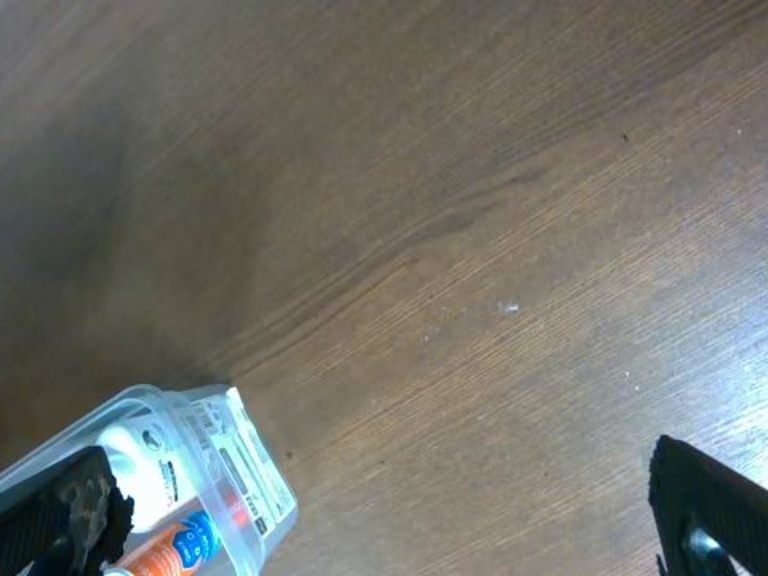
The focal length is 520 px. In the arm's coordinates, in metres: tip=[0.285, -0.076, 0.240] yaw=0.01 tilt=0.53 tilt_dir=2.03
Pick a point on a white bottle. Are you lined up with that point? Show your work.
White bottle: pixel (148, 469)
Where the gripper would land: (461, 357)
Gap right in the picture ≈ -0.166 m
Gap up in the picture ≈ -0.058 m
Picture right, in the arm's axes = (cos(yaw), sin(yaw)) = (cos(0.01), sin(0.01)) = (1.000, 0.010)
Picture up, in the arm's axes = (-sin(yaw), cos(yaw)) = (-0.010, 1.000)
Move = gap right × picture right + gap up × picture up = -0.166 × (1.000, 0.010) + (-0.058) × (-0.010, 1.000) = (-0.165, -0.060) m
Goal = tip + move = (0.285, -0.076) + (-0.165, -0.060) = (0.120, -0.136) m
Length of the move = √((-0.165)² + (-0.060)²) = 0.176 m
Lined up (within 0.02 m)? 0.176 ≥ 0.02, so no
